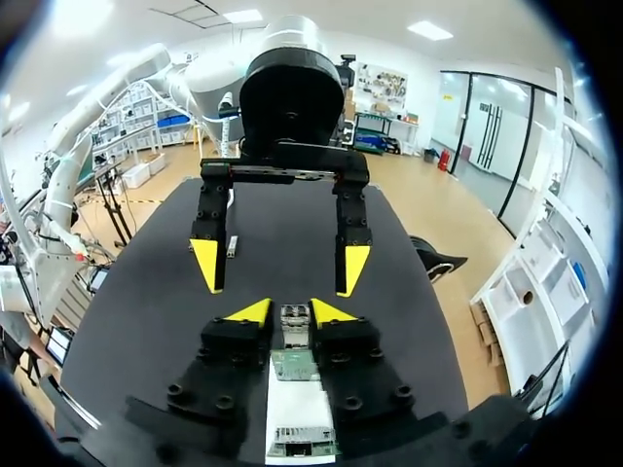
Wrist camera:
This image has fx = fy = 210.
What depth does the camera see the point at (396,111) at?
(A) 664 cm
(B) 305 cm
B
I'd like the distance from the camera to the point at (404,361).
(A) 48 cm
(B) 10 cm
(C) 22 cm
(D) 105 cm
C
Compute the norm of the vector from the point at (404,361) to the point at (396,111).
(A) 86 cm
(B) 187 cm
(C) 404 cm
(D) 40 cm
C
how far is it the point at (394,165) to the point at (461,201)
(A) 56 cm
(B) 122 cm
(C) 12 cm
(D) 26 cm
B
